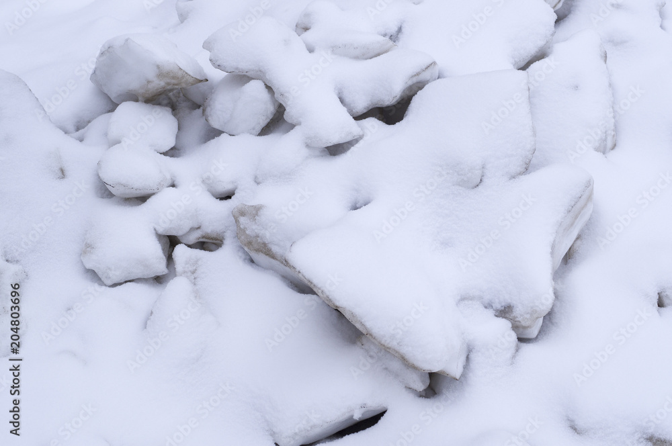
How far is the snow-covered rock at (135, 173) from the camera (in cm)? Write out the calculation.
Endpoints: (98, 172), (169, 172)
Physical span ≈ 29.2 cm
Apparent span = 169 − 98 = 71 px
Focal length ≈ 500 px
Depth = focal length × physical span / apparent span = 500 × 29.2 / 71 = 205.6 cm
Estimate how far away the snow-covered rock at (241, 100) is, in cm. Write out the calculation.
Endpoints: (259, 80), (223, 131)
Physical span ≈ 28.2 cm
Apparent span = √((259 − 223)² + (131 − 80)²) = 62 px
Depth = focal length × physical span / apparent span = 500 × 28.2 / 62 = 227.4 cm
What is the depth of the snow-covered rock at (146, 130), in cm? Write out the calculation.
Endpoints: (109, 121), (177, 131)
Physical span ≈ 31.1 cm
Apparent span = √((177 − 109)² + (131 − 121)²) = 69 px
Depth = focal length × physical span / apparent span = 500 × 31.1 / 69 = 225.4 cm
